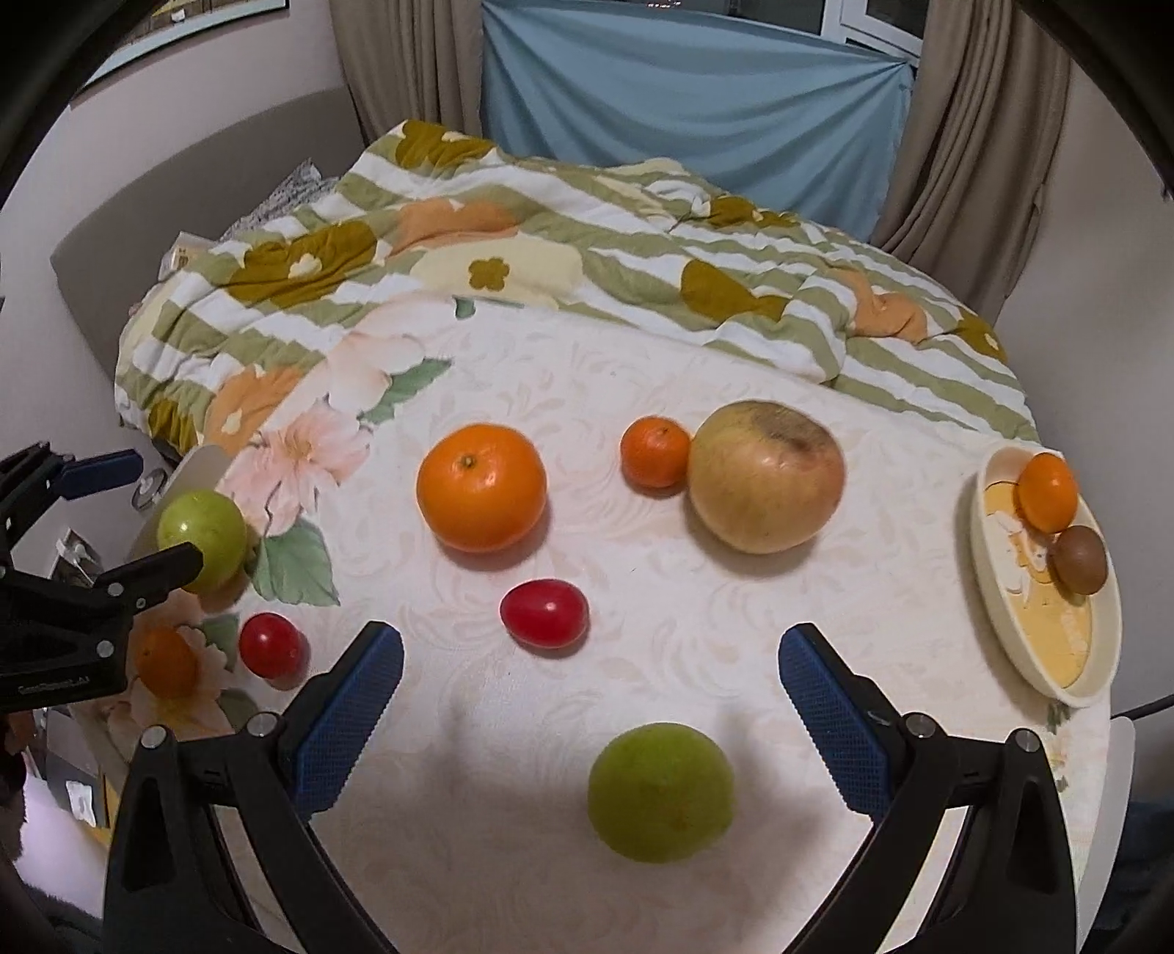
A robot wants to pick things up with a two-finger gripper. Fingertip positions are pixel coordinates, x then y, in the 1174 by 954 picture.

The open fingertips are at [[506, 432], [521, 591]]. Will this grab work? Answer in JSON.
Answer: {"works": true}

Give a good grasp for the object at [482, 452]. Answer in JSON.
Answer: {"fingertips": [[405, 529], [567, 480]]}

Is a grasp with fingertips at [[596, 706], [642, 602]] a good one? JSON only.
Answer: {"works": false, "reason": "misses"}

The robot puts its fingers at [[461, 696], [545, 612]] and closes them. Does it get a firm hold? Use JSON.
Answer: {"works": false, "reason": "finger_hits_object"}

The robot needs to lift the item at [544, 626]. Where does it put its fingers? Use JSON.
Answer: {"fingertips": [[544, 676], [545, 569]]}

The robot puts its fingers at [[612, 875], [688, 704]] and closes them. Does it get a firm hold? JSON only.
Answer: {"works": true}

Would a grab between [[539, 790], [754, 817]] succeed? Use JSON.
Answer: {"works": true}

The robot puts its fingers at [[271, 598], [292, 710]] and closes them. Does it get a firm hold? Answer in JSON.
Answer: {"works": true}

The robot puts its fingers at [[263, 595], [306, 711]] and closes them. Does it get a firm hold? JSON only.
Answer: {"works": true}

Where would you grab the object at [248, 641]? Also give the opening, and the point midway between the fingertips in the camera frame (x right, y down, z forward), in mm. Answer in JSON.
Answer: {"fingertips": [[262, 701], [299, 602]], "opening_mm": 53, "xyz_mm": [-145, 70, 167]}

